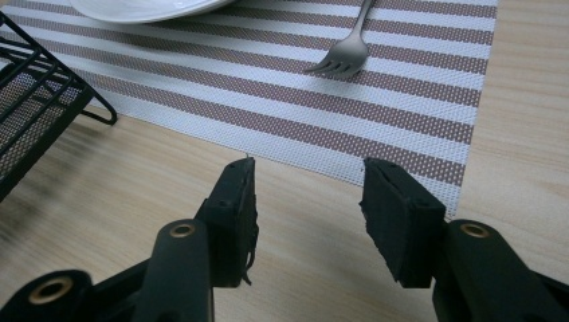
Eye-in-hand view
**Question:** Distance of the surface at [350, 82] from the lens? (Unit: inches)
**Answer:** I'd estimate 6.6 in.

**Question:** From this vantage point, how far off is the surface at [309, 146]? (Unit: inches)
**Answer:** About 6.0 in from the camera.

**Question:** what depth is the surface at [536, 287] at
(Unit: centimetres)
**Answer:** The depth is 5.0 cm.

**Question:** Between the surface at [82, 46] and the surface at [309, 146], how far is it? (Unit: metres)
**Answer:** Approximately 0.222 m.

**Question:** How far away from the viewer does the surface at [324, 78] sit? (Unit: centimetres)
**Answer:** 17.3 cm, roughly.

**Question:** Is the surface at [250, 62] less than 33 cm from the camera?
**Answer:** Yes

